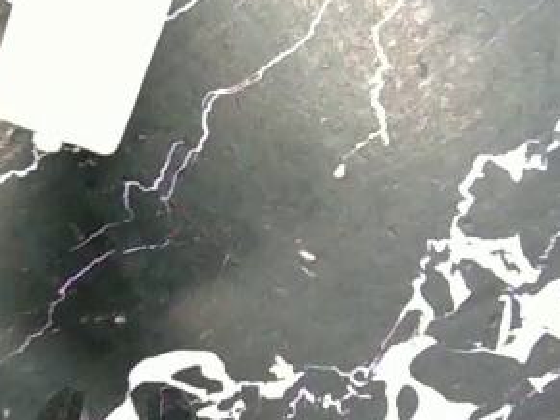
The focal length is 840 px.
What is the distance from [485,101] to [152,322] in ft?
0.244

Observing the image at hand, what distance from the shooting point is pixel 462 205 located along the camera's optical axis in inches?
6.52

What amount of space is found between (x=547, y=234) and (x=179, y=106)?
76mm

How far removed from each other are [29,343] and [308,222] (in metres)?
0.061

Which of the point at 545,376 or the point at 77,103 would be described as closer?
the point at 77,103

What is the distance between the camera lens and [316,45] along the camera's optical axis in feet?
0.490

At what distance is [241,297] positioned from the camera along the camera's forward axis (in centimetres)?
16.6

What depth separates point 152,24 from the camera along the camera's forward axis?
0.139 meters

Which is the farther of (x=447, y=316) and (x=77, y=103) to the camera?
(x=447, y=316)

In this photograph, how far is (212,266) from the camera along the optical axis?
0.162m

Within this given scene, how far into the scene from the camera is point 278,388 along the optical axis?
17.6cm

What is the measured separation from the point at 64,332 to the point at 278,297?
0.142ft

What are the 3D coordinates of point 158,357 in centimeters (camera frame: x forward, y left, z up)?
(16.8, 2.5, -3.0)

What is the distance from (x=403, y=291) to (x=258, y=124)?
0.046 m

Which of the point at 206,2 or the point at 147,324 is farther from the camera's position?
the point at 147,324

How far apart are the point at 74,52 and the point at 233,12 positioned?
0.028 meters

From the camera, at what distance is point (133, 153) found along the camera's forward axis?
151 mm

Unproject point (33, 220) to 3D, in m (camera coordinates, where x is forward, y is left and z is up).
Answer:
(0.153, 0.046, -0.002)

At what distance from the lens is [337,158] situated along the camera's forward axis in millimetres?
158

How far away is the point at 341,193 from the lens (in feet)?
0.527

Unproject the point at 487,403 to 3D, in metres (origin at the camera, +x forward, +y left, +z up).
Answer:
(0.185, -0.044, -0.042)
